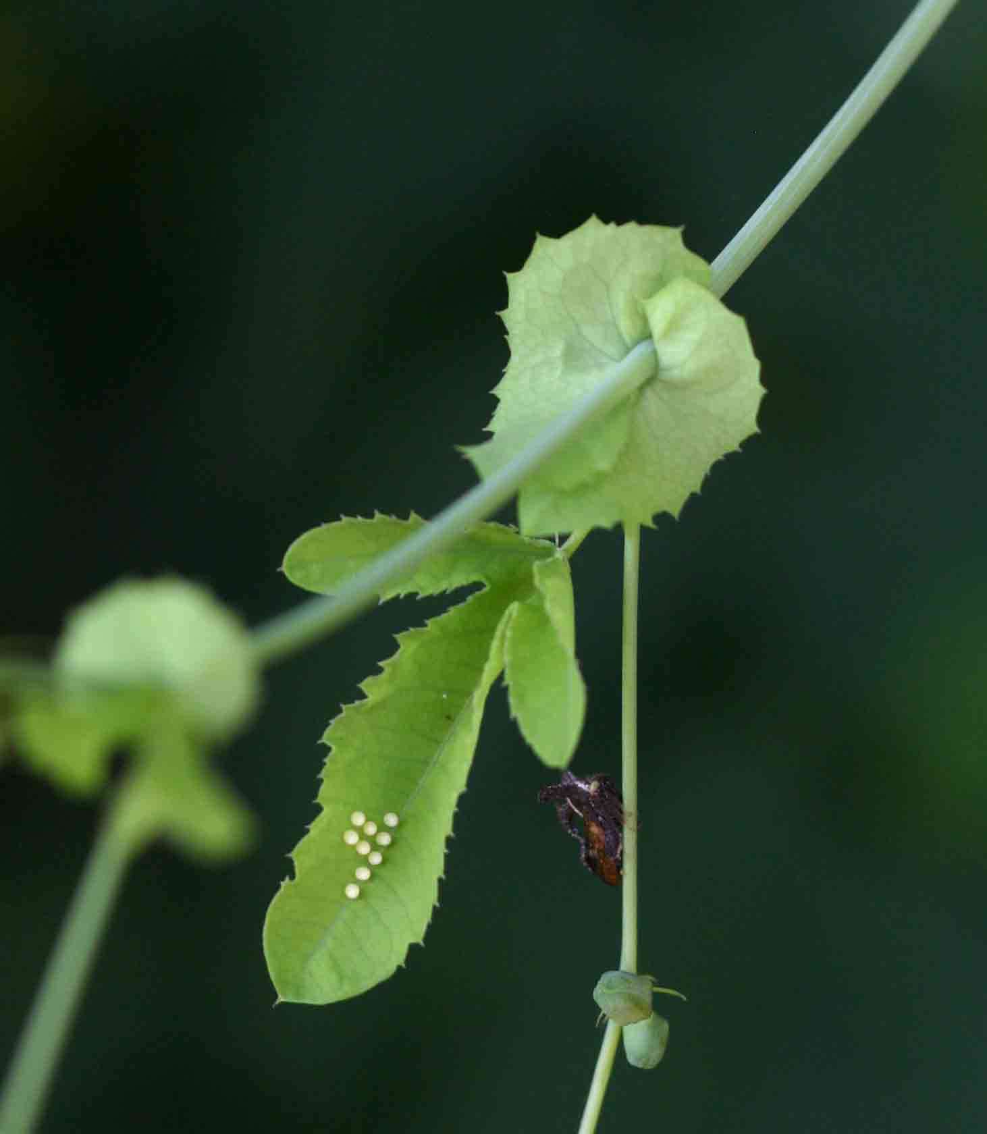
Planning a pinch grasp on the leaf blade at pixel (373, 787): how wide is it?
It measures about 1.0 centimeters.
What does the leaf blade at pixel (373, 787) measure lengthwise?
It's 3.3 centimeters long.
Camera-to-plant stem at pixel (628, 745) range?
Estimated at 18.8 centimeters.
